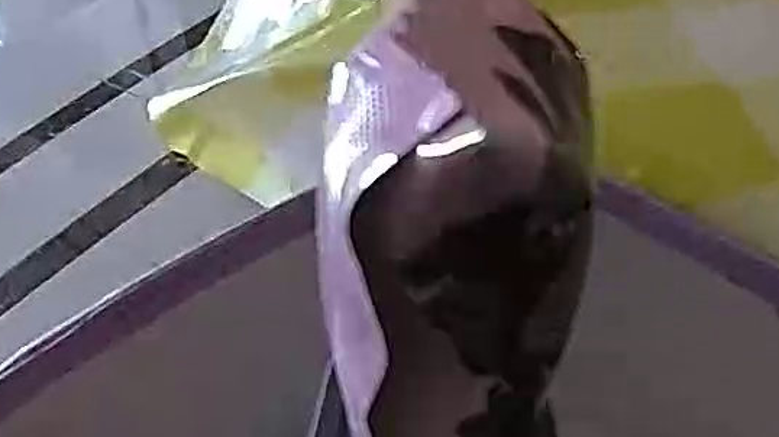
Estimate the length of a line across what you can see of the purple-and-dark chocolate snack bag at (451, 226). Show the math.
Real size ≈ 2.7 cm
Endpoints: (316, 226), (591, 226)
Size in pixels = 591 - 316 = 275 px
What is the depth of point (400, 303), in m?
0.084
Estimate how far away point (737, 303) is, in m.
0.267
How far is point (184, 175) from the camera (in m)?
1.604
